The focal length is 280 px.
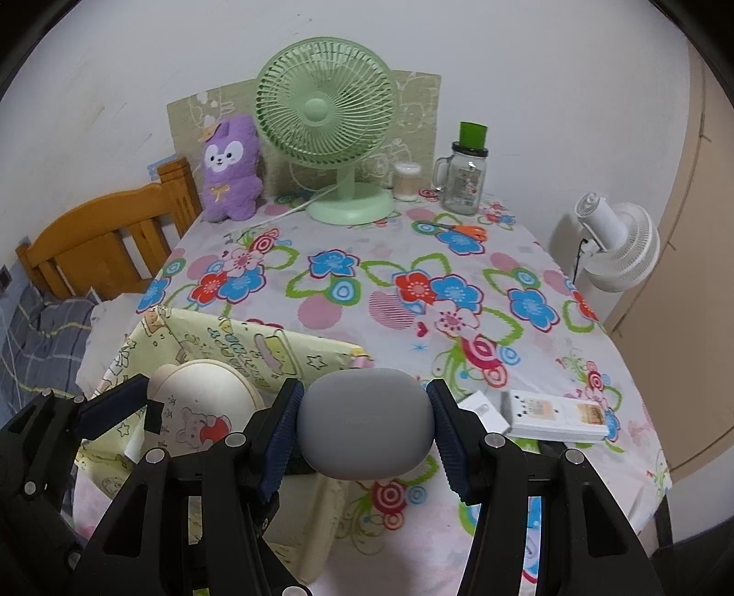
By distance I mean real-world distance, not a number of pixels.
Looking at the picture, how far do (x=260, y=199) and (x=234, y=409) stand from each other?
1.915 feet

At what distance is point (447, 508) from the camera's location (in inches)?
7.18

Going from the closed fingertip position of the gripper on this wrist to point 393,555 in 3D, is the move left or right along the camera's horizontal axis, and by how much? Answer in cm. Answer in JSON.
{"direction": "right", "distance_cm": 2.1}

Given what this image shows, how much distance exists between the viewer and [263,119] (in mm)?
335

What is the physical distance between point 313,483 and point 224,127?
0.62 meters

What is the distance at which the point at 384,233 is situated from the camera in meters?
0.46

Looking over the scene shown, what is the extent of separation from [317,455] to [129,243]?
34.15 inches

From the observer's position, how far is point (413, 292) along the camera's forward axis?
0.36m

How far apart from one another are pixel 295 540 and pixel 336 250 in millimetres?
382

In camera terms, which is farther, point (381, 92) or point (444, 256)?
point (444, 256)

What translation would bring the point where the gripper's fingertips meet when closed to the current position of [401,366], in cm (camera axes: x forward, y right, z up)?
(15.3, 3.6, -1.6)

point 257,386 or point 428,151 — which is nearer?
point 257,386

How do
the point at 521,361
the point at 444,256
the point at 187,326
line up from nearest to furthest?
the point at 187,326 < the point at 521,361 < the point at 444,256

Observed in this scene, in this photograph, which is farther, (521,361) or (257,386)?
(521,361)

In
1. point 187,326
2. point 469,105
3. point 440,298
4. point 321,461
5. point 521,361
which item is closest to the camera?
point 321,461

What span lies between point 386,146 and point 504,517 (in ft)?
2.11

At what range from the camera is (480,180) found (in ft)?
1.53

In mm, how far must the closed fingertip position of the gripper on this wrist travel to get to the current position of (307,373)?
86

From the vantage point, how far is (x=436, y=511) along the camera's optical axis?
0.18 metres

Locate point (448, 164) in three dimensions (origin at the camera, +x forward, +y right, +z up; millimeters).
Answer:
(475, 163, 289)

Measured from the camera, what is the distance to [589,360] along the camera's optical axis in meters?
0.28

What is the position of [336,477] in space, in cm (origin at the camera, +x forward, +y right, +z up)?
(9.5, -1.1, -6.3)

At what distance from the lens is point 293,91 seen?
289 millimetres

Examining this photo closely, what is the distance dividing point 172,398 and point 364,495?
0.16 metres

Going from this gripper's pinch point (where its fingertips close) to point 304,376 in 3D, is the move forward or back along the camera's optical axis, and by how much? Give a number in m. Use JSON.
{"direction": "forward", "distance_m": 0.076}

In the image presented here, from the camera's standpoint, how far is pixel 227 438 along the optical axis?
7.6 centimetres

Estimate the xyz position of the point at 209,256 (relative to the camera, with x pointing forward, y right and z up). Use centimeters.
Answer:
(42.5, -26.6, 10.0)
